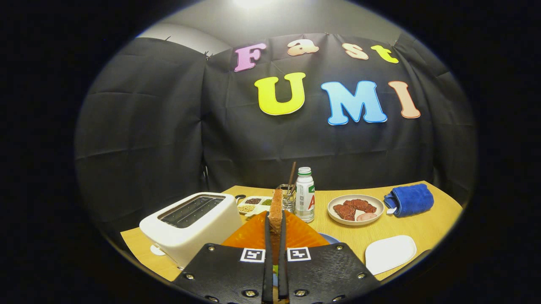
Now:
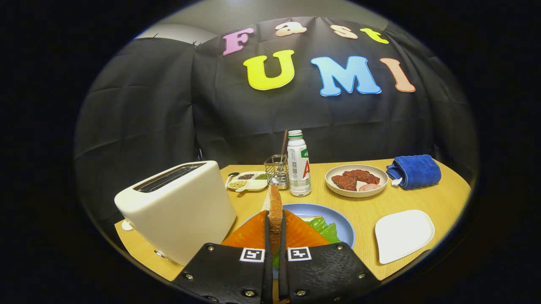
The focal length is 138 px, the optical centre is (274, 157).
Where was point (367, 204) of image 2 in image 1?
[362, 231]
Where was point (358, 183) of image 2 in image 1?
[357, 212]
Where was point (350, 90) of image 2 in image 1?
[357, 119]
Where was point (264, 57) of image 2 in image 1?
[276, 79]
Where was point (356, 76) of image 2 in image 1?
[364, 104]
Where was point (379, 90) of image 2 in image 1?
[385, 118]
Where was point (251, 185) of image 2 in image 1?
[259, 210]
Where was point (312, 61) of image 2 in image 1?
[322, 86]
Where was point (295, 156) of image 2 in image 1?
[303, 191]
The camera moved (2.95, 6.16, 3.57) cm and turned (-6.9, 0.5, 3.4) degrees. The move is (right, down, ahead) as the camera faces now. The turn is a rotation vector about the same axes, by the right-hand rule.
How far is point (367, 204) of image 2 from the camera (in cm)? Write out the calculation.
Match in image 1: (362, 231)
Lens distortion: too large to triangulate
Estimated depth ~ 27.1 cm
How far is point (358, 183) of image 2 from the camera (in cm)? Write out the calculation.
Match in image 1: (357, 212)
Lens distortion: too large to triangulate
Estimated depth ~ 37.9 cm
